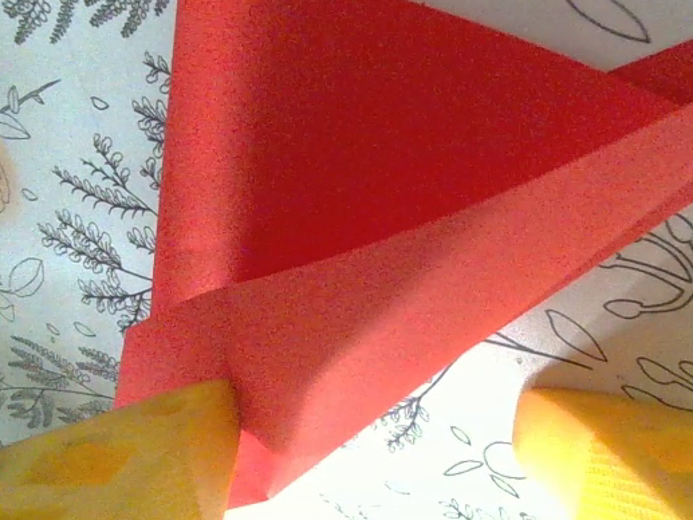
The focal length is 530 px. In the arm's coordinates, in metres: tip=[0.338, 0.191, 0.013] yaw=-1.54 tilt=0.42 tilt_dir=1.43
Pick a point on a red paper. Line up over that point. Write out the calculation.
Red paper: at (392, 173)
Spot straight below the gripper: (388, 402)
Gap right in the image ≈ -0.001 m
Gap up in the image ≈ 0.043 m
Image right, in the arm's axes = (cos(yaw), sin(yaw)) = (cos(-1.54), sin(-1.54)) = (0.031, -1.000)
Image up, in the arm's axes = (-sin(yaw), cos(yaw)) = (1.000, 0.031)
Move = gap right × image right + gap up × image up = -0.001 × (0.031, -1.000) + 0.043 × (1.000, 0.031) = (0.043, 0.002) m
Target = tip + move = (0.338, 0.191) + (0.043, 0.002) = (0.381, 0.193) m
Length of the move = √(0.043² + 0.002²) = 0.043 m
Lined up to begin with (within 0.02 m)? 0.043 ≥ 0.02, so no
